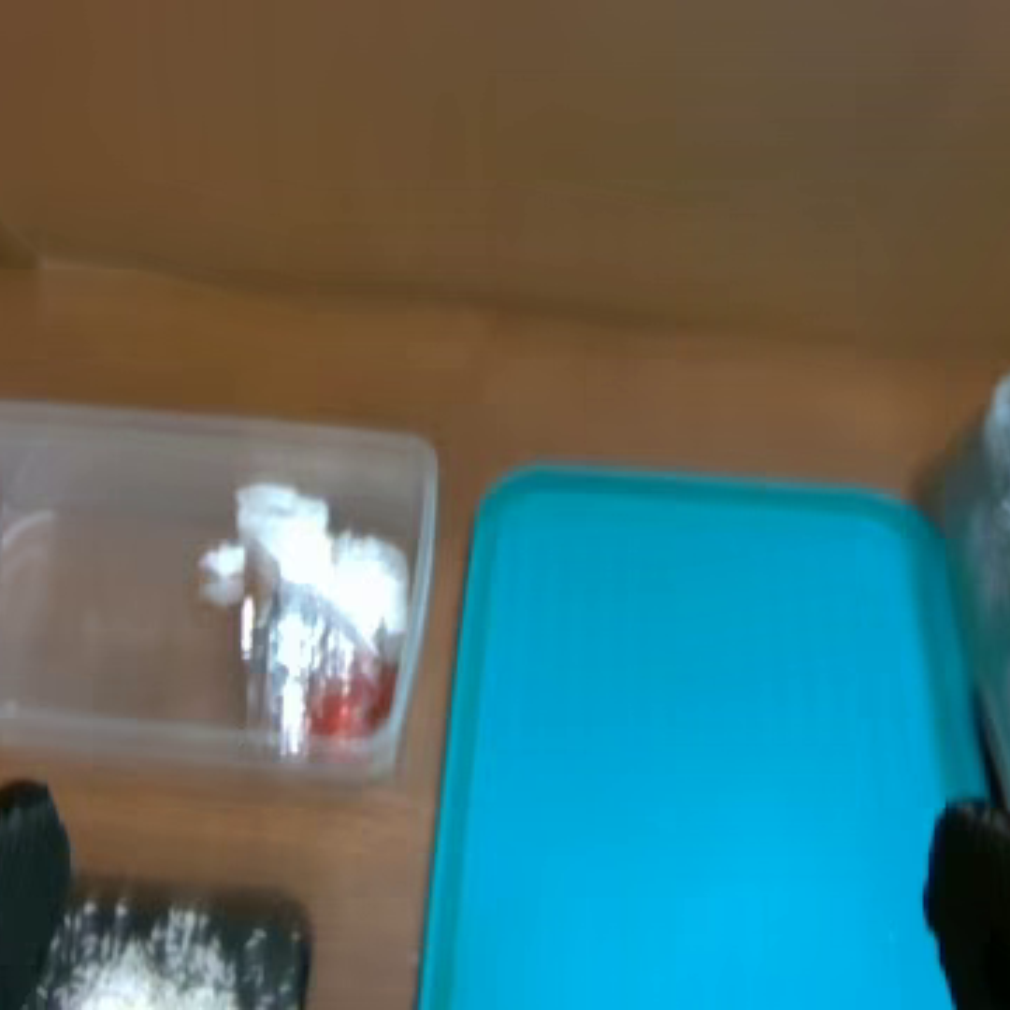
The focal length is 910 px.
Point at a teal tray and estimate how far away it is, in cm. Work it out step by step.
Location: (711, 744)
Edge pixels: (451, 735), (979, 774)
Apparent span = √((979 − 451)² + (774 − 735)²) = 529 px
Physical span ≈ 30.6 cm
Depth = focal length × physical span / apparent span = 910 × 30.6 / 529 = 52.6 cm
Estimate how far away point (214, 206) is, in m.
0.674
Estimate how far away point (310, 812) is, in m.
0.516
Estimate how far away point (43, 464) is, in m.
0.574
